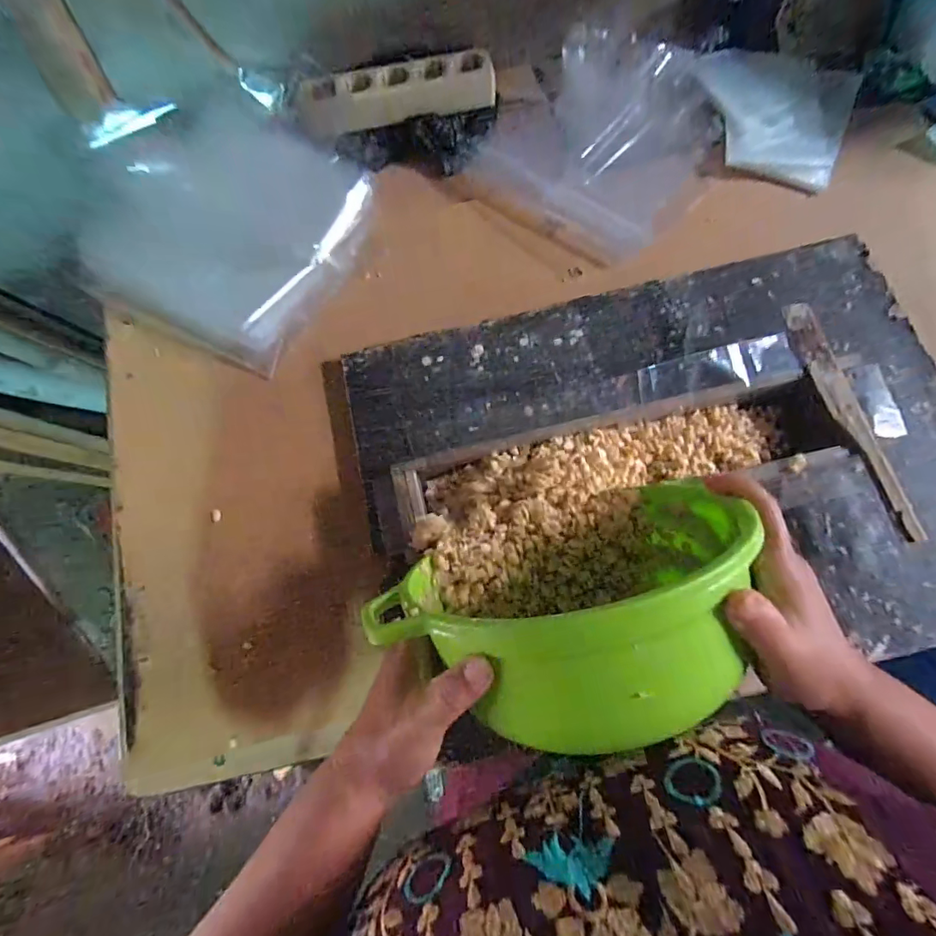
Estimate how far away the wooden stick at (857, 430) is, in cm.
42.1
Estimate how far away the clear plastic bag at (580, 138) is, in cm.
59.4
